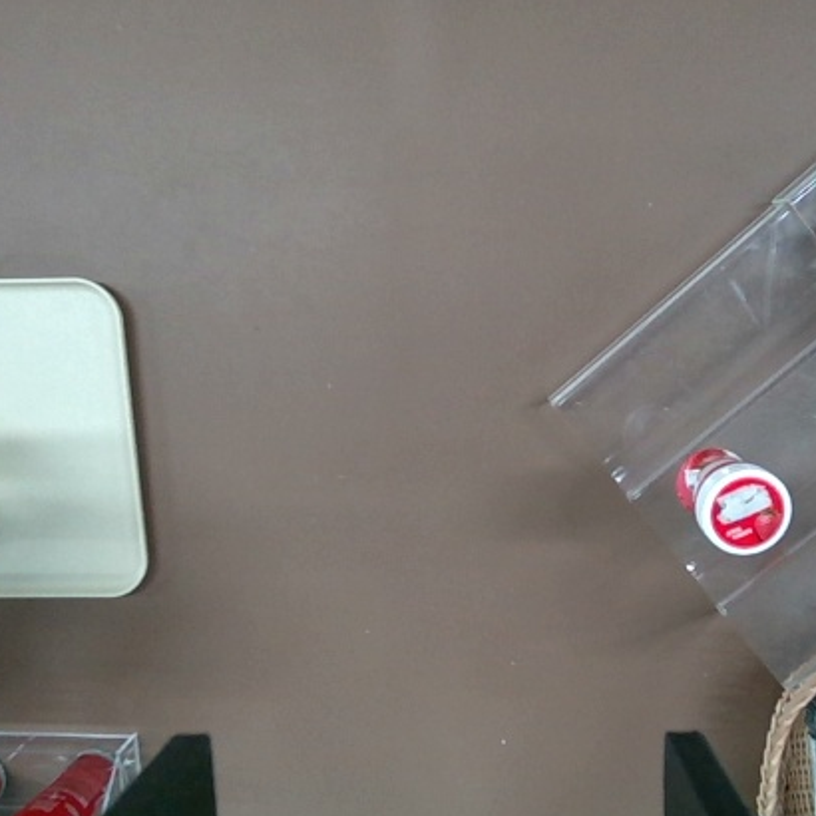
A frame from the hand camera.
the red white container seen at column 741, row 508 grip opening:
5 cm
